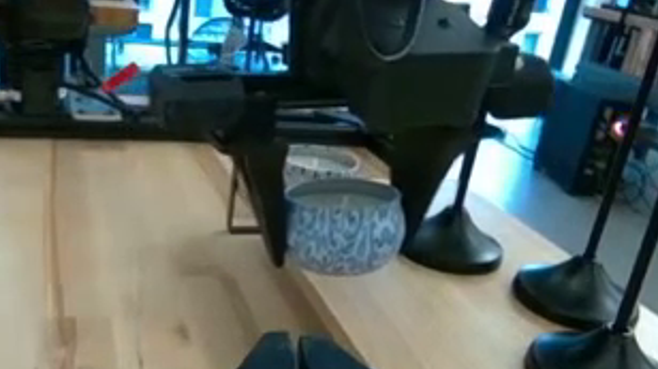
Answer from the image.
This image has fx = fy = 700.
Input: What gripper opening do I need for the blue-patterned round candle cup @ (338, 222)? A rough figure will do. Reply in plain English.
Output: The blue-patterned round candle cup @ (338, 222) is approximately 6 centimetres in width.
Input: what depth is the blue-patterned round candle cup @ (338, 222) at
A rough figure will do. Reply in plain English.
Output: The distance between the lens and the blue-patterned round candle cup @ (338, 222) is 32 centimetres.
